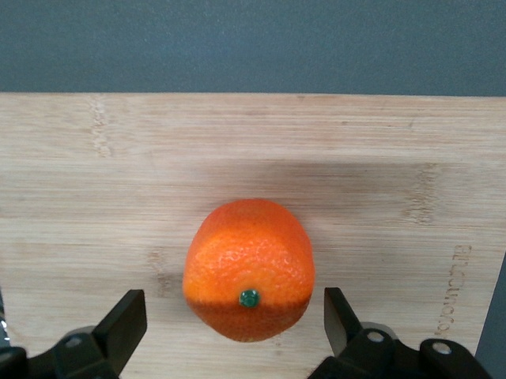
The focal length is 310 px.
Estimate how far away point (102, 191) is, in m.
0.181
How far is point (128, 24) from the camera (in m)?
0.165
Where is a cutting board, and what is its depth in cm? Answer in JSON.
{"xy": [392, 181], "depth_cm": 17.2}
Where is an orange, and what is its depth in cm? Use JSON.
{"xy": [248, 279], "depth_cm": 13.3}
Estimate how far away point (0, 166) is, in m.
0.179
